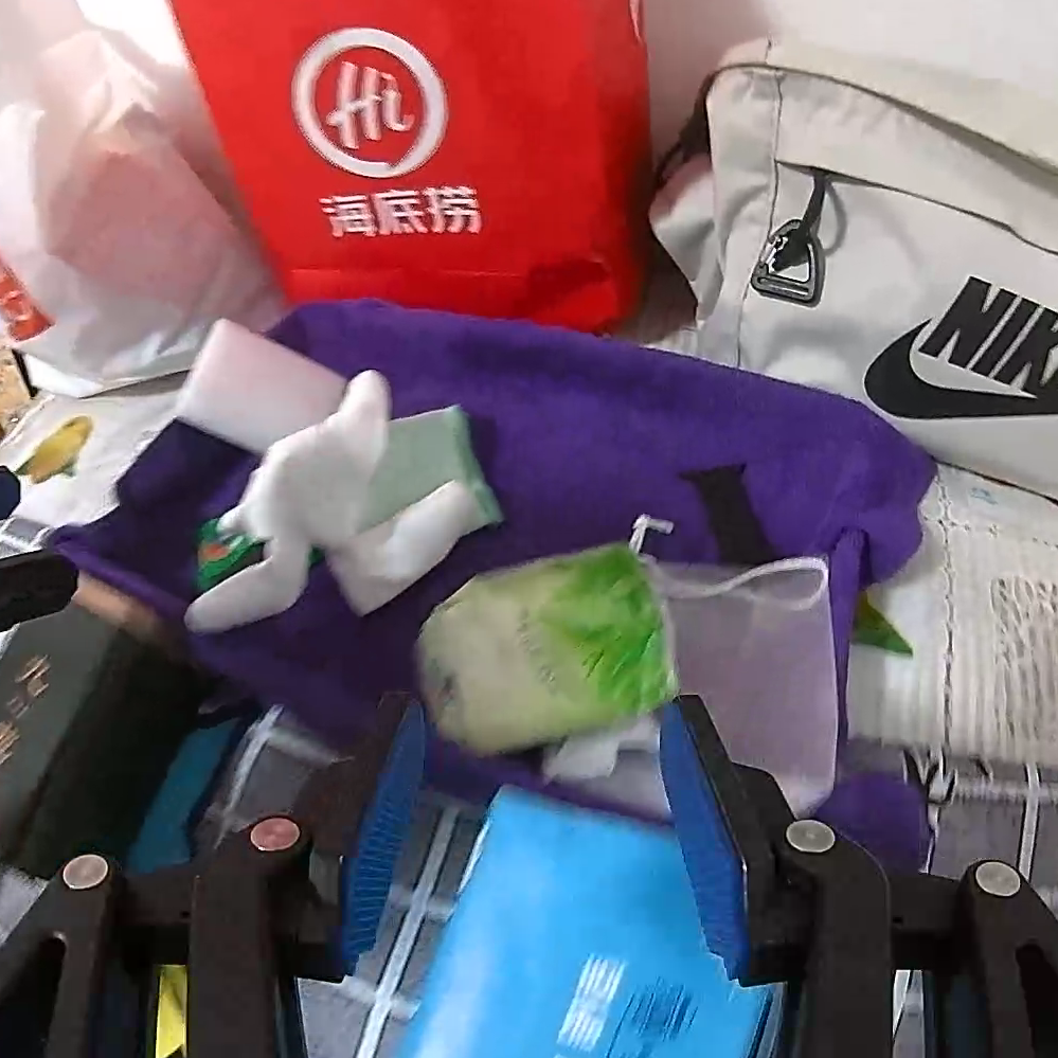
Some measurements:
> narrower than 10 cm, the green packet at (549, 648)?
yes
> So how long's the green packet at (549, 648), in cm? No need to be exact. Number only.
8
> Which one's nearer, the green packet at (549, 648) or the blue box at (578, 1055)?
blue box
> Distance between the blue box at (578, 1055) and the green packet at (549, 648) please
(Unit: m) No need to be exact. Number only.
0.13
